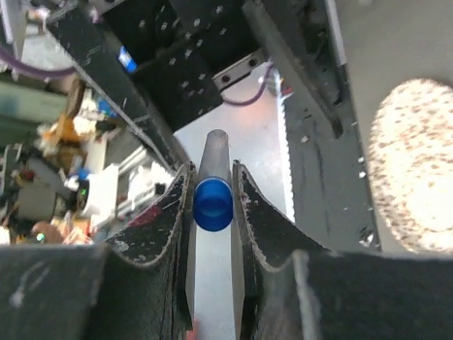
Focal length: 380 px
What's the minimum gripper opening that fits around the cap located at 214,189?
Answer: 1.0 cm
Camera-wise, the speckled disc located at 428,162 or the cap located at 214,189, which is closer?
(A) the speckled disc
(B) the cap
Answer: B
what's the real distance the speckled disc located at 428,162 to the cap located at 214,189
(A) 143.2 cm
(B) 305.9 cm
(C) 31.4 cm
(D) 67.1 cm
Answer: C
